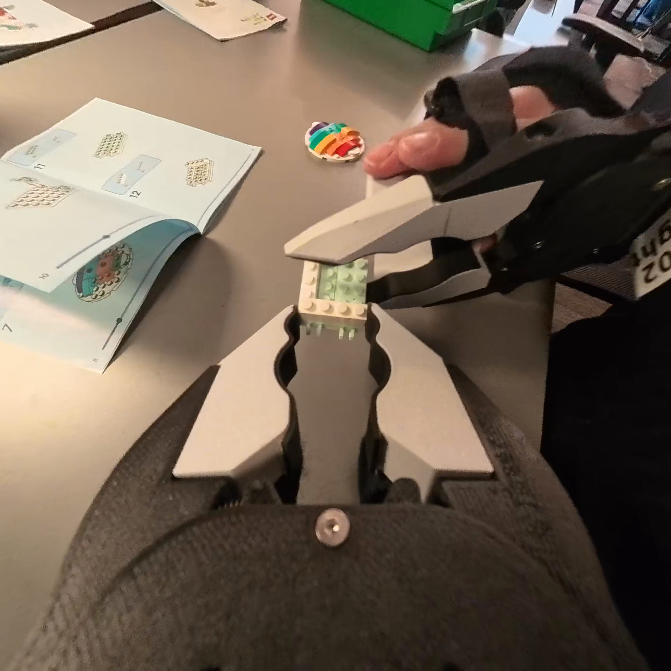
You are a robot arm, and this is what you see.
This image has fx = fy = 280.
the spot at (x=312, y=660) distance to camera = 3.7 cm
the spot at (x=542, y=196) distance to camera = 11.0 cm
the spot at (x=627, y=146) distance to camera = 9.5 cm
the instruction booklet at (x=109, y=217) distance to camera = 16.1 cm
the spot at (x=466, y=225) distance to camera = 11.7 cm
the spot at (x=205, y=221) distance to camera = 22.5 cm
